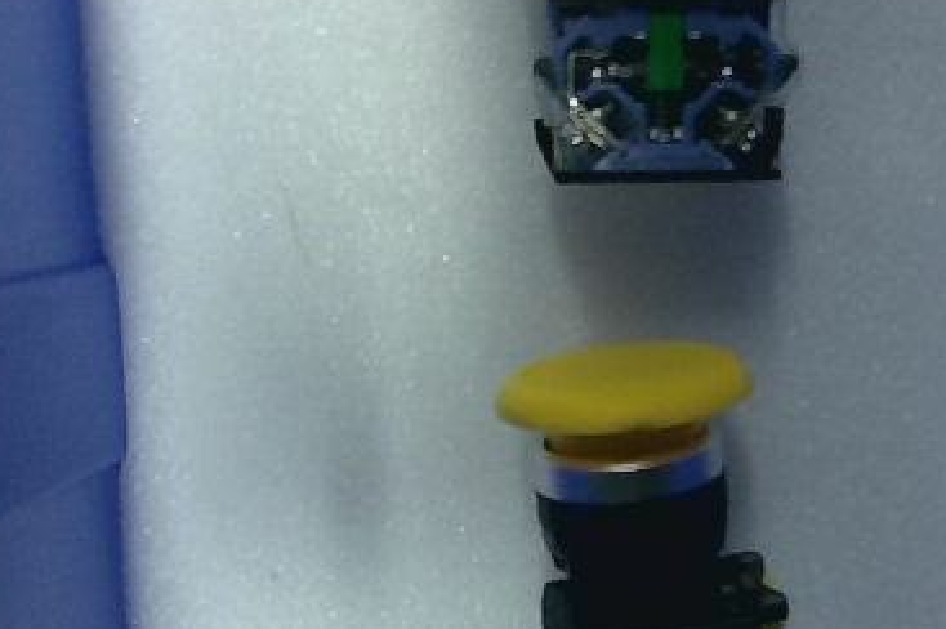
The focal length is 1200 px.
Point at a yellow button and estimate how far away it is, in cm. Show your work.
Pixel: (630, 395)
Edge pixels: (497, 400), (752, 379)
Size in pixels = sqrt((752 - 497)^2 + (400 - 379)^2) = 256 px
Real size: about 4.2 cm
Distance from the camera = focal length * real size / size in pixels = 1200 * 4.2 / 256 = 19.7 cm
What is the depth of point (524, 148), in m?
0.202
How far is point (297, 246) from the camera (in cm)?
20.3
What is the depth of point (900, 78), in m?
0.201
